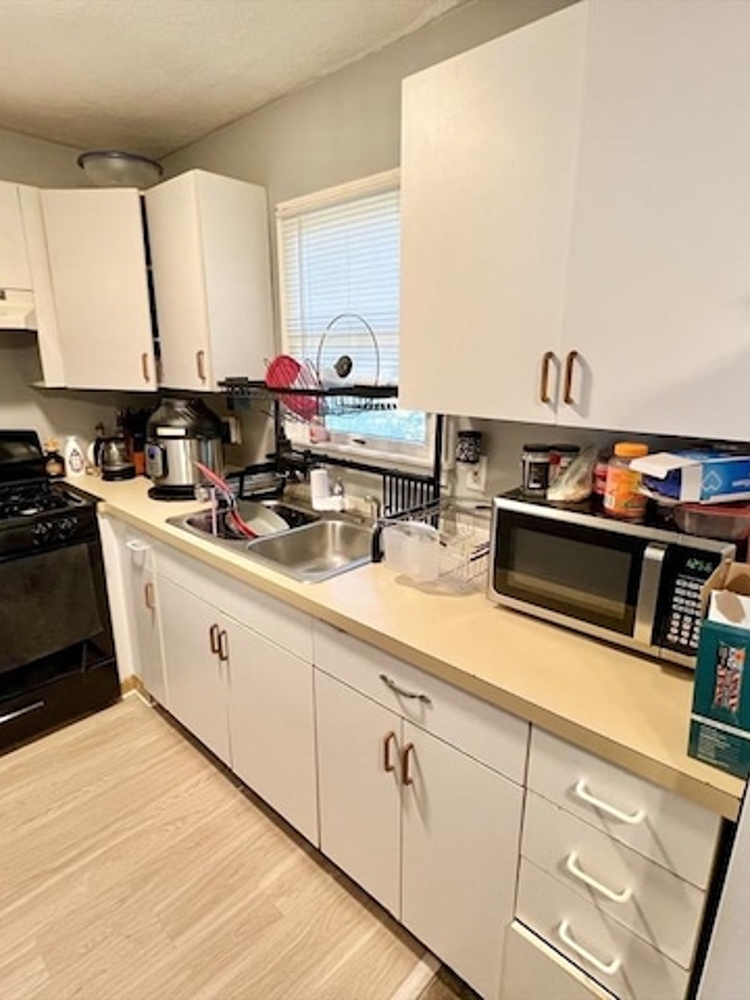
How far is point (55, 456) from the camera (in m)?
2.607
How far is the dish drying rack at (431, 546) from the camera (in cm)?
144.6
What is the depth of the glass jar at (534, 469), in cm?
131.4
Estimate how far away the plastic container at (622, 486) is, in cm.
108.4
